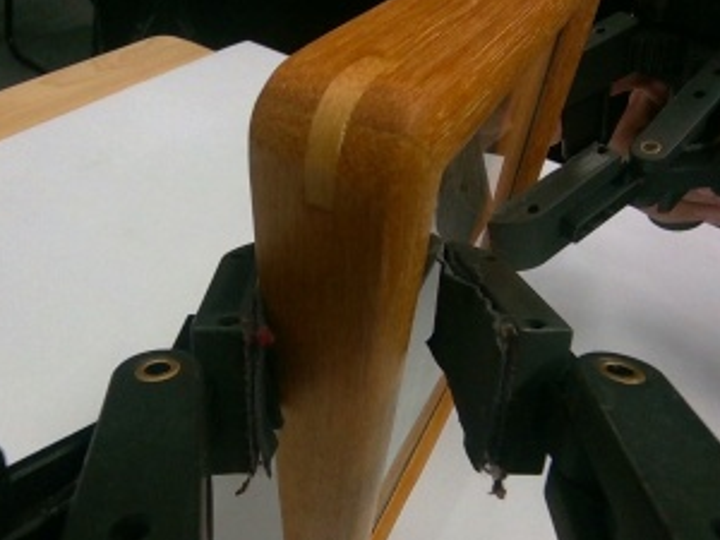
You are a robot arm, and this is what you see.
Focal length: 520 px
> In the actual world, the wood rail at column 378, row 138 is how far from the surface at column 135, row 512? (in m)
0.046
> Depth reading at the surface at column 598, row 270? (in m)
0.358
> Range to the wood rail at column 378, row 138? (in m)
0.060
> Which is further off, the surface at column 241, row 306 or the surface at column 135, row 512?
surface at column 241, row 306
> In the actual world, the surface at column 85, row 210 is how far from the surface at column 241, row 306? (in m)
0.262
